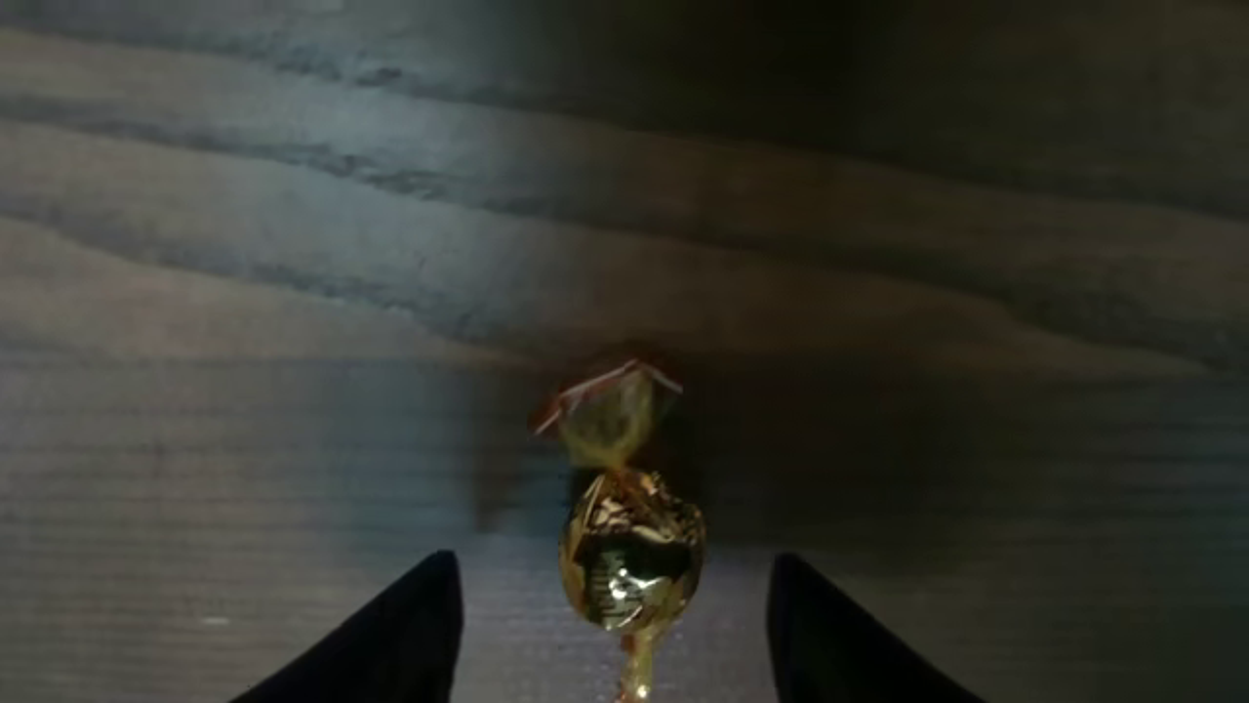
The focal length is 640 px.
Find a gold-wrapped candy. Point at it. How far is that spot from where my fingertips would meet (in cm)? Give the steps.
Where the fingertips would meet: pixel (622, 554), depth ≈ 9.9 cm
Gold-wrapped candy: pixel (635, 530), depth ≈ 9.4 cm
Forward = object depth - fingertip depth = 9.4 - 9.9 = -0.5 cm
Right of the fingertips ≈ 0.2 cm
Down from the fingertips ≈ -0.5 cm
Straight-line distance = √(forward² + right² + down²) = √((-0.5)² + 0.2² + (-0.5)²) = 0.7 cm
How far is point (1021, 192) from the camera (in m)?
0.090
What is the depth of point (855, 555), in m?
0.111
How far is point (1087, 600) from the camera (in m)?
0.115
